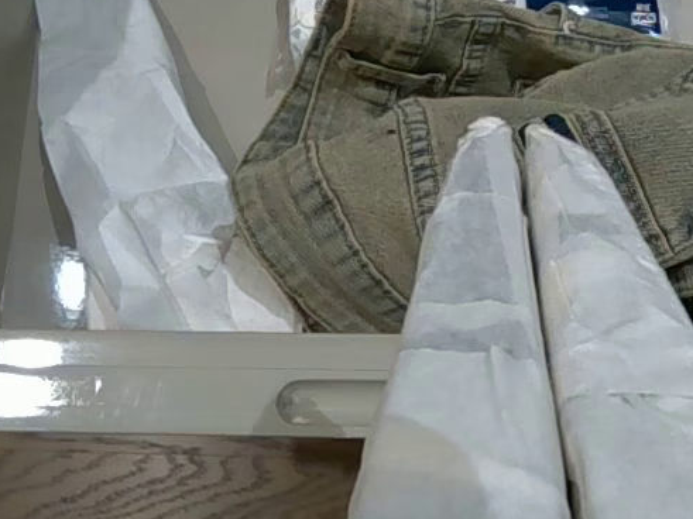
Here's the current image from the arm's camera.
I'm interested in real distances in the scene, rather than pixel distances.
The direct distance between the point at 98,154 and the point at 98,499 works out to five hundred sixteen millimetres.
From where the picture was taken, the point at 377,306 is about three hundred seventy-one millimetres away.
Measured from the camera, the point at 98,499 is eight hundred seventy-nine millimetres away.
In camera coordinates, the point at 98,154 has a depth of four hundred fifty-one millimetres.
Along the camera's viewing axis, the point at 20,113 is five hundred five millimetres out.
Looking through the camera, the point at 158,33 is about four hundred ninety-four millimetres away.
